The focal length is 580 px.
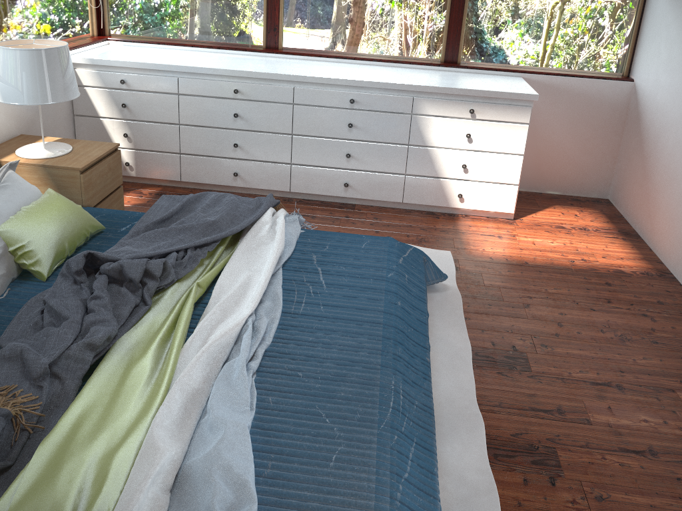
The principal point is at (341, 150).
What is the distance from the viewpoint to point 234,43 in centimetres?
447

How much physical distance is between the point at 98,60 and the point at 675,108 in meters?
3.67

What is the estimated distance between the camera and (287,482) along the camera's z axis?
154 centimetres

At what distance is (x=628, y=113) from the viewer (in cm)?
420

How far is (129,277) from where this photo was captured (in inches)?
83.6

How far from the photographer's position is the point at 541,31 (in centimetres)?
421

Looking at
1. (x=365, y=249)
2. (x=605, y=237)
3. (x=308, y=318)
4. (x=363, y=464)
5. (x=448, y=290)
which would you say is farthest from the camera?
(x=605, y=237)

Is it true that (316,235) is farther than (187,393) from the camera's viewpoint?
Yes

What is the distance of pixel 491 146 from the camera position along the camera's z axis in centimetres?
378

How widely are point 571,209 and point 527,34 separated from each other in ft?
4.29

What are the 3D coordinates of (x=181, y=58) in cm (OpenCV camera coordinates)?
(-111, -64, 404)

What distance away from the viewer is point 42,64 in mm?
2905

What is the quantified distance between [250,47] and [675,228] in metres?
3.10

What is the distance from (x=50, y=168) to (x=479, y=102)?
2.52m

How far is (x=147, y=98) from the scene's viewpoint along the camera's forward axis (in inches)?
154

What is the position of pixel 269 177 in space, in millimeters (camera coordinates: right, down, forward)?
(-494, 192, 4008)

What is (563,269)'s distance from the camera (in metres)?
3.34

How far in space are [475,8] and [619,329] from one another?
2383 millimetres

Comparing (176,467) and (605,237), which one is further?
(605,237)

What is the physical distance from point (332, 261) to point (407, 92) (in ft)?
4.83

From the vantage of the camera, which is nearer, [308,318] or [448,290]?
[308,318]

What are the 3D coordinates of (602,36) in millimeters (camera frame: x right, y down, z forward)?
(1880, -820, 4180)

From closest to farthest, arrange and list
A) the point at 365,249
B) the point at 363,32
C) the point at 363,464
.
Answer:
the point at 363,464
the point at 365,249
the point at 363,32
